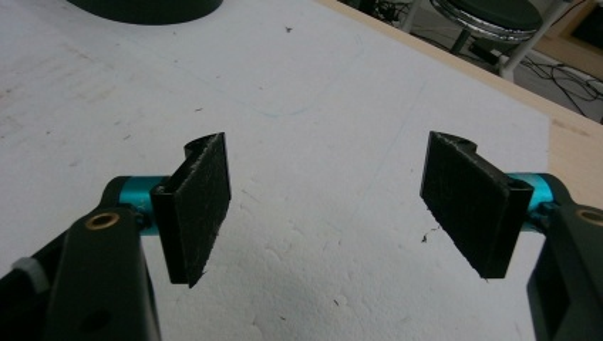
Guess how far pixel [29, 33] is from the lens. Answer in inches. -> Approximately 9.4 in.
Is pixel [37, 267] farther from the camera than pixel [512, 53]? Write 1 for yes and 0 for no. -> 0
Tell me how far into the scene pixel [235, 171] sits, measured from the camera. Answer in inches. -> Approximately 7.8 in.
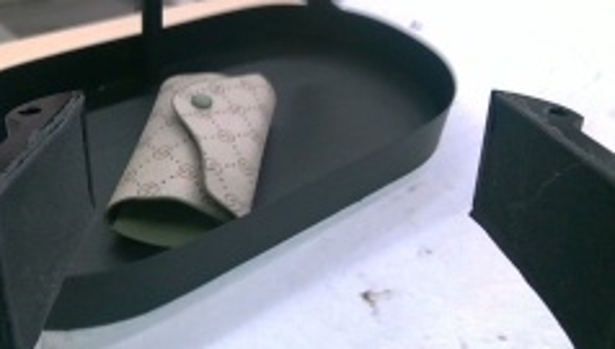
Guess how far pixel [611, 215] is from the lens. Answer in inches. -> Approximately 3.2 in.
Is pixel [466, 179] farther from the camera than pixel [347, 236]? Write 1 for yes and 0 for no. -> 1
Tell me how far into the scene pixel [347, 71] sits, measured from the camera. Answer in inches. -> Approximately 14.5 in.
